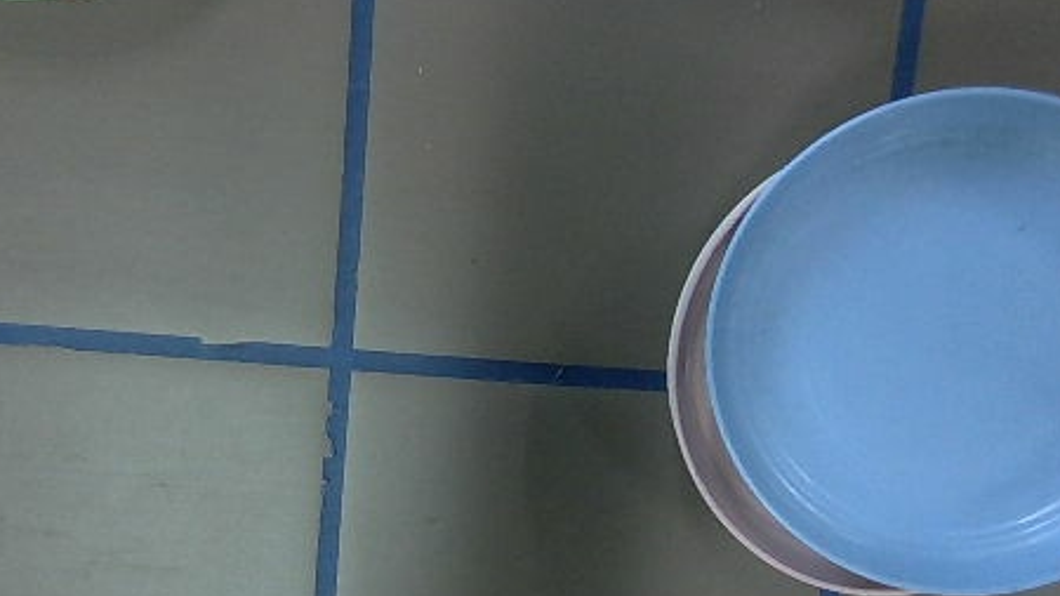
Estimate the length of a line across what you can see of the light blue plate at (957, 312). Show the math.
Real size ~ 20.4 cm
Edges: (956, 90), (956, 594)
Apparent size = 594 - 90 = 504 px
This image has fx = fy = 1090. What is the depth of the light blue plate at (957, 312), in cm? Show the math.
Depth = focal length * real size / apparent size = 1090 * 20.4 / 504 = 44.1 cm
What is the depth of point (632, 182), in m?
0.495
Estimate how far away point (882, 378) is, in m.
0.470
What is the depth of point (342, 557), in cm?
51.6
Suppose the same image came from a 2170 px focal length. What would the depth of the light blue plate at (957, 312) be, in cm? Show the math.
Depth = focal length * real size / apparent size = 2170 * 20.4 / 504 = 87.8 cm
